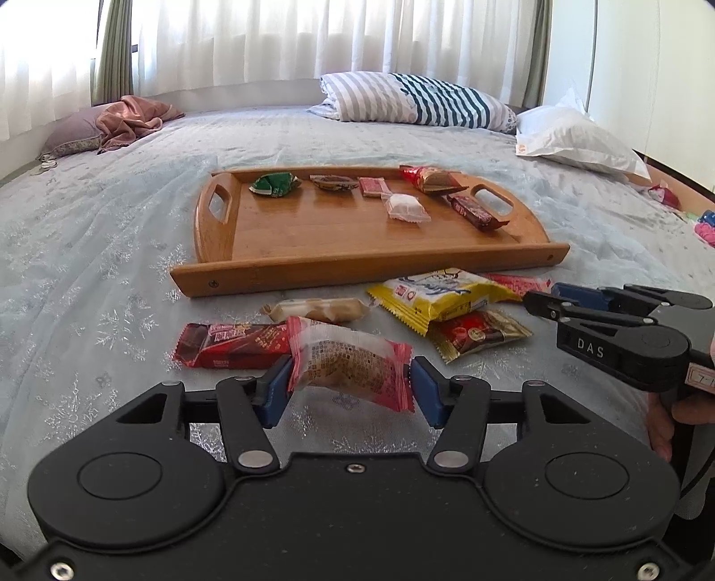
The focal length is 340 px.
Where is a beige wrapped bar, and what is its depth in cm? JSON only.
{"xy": [317, 309], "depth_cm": 20.0}
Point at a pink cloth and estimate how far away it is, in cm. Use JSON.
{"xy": [130, 119], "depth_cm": 83.8}
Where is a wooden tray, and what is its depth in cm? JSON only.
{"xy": [358, 268], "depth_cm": 24.9}
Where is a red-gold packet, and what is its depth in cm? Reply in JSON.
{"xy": [478, 333], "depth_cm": 19.8}
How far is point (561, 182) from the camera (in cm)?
66.9
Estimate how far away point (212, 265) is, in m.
0.221
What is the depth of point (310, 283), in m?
0.246
